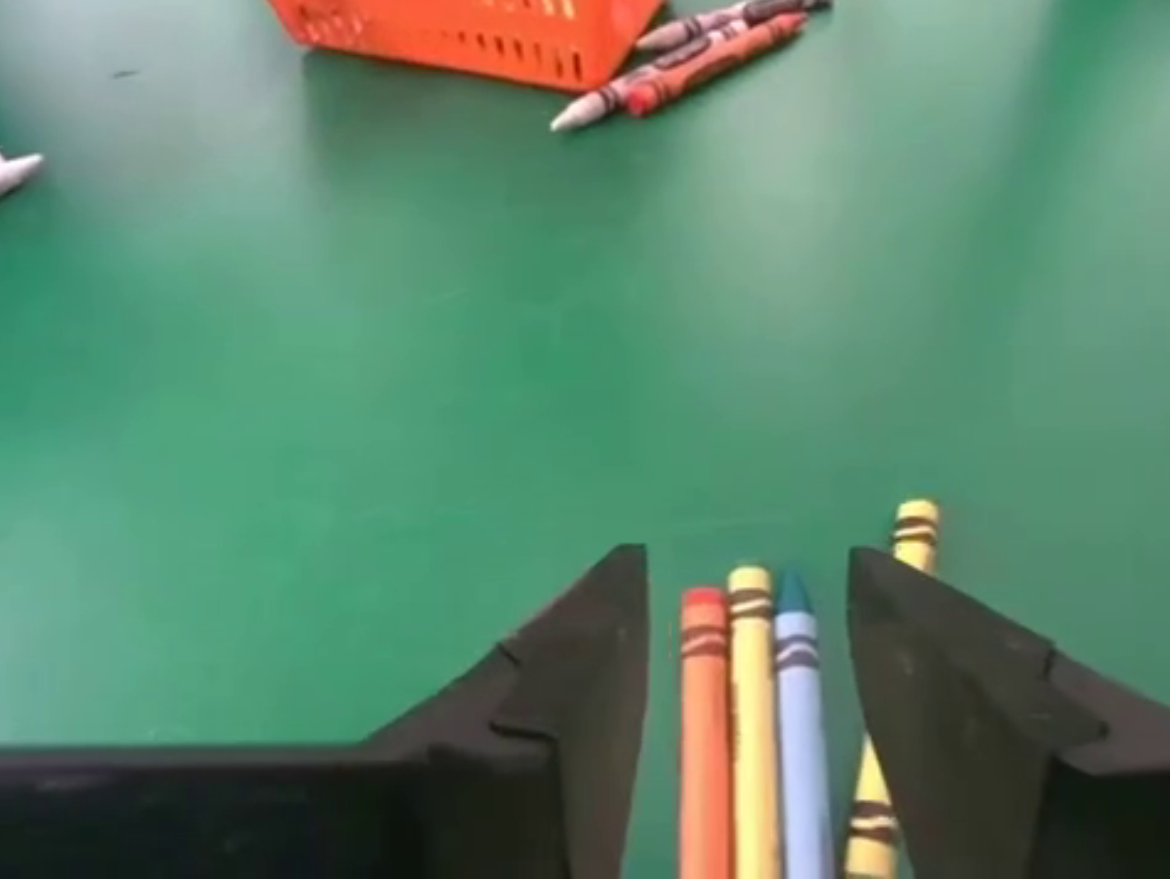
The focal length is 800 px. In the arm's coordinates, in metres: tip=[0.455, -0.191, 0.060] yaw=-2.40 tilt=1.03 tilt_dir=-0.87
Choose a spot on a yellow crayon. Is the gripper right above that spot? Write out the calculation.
Yellow crayon: at (751, 596)
Where the gripper would land: (719, 715)
Error right in the image ≈ 0.007 m
Error up in the image ≈ 0.024 m
Image right, in the arm's axes = (cos(yaw), sin(yaw)) = (cos(-2.40), sin(-2.40)) = (-0.737, -0.675)
Image up, in the arm's axes = (-sin(yaw), cos(yaw)) = (0.675, -0.737)
Move = error right × image right + error up × image up = 0.007 × (-0.737, -0.675) + 0.024 × (0.675, -0.737) = (0.011, -0.022) m
New position = tip + move = (0.455, -0.191) + (0.011, -0.022) = (0.466, -0.213) m
Length of the move = √(0.011² + (-0.022)²) = 0.025 m
Lined up (within 0.02 m)? 0.025 ≥ 0.02, so no
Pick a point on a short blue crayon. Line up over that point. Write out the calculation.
Short blue crayon: at (805, 788)
Where the gripper would land: (719, 715)
Error right in the image ≈ 0.015 m
Error up in the image ≈ -0.014 m
Image right, in the arm's axes = (cos(yaw), sin(yaw)) = (cos(-2.40), sin(-2.40)) = (-0.737, -0.675)
Image up, in the arm's axes = (-sin(yaw), cos(yaw)) = (0.675, -0.737)
Move = error right × image right + error up × image up = 0.015 × (-0.737, -0.675) + (-0.014) × (0.675, -0.737) = (-0.021, 0.000) m
New position = tip + move = (0.455, -0.191) + (-0.021, 0.000) = (0.434, -0.191) m
Length of the move = √((-0.021)² + 0.000²) = 0.021 m
Lined up before moving (within 0.02 m)? 0.021 ≥ 0.02, so no
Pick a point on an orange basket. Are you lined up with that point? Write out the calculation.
Orange basket: at (549, 38)
Where the gripper would land: (719, 715)
Error right in the image ≈ -0.051 m
Error up in the image ≈ 0.219 m
Image right, in the arm's axes = (cos(yaw), sin(yaw)) = (cos(-2.40), sin(-2.40)) = (-0.737, -0.675)
Image up, in the arm's axes = (-sin(yaw), cos(yaw)) = (0.675, -0.737)
Move = error right × image right + error up × image up = -0.051 × (-0.737, -0.675) + 0.219 × (0.675, -0.737) = (0.185, -0.127) m
New position = tip + move = (0.455, -0.191) + (0.185, -0.127) = (0.640, -0.318) m
Length of the move = √(0.185² + (-0.127)²) = 0.224 m
Lined up (within 0.02 m)? 0.224 ≥ 0.02, so no
